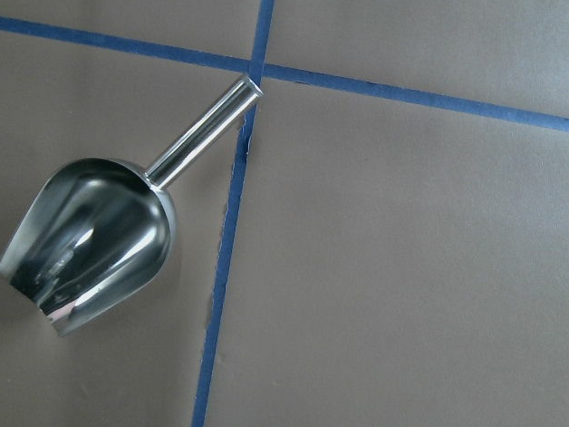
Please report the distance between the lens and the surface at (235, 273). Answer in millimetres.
roughly 331 mm
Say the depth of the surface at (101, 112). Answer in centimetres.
roughly 31.7 cm
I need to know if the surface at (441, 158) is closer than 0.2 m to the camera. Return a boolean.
false
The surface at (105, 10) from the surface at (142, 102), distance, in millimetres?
roughly 72 mm
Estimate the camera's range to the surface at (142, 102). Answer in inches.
roughly 12.5 in
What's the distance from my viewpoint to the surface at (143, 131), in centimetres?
roughly 31.9 cm
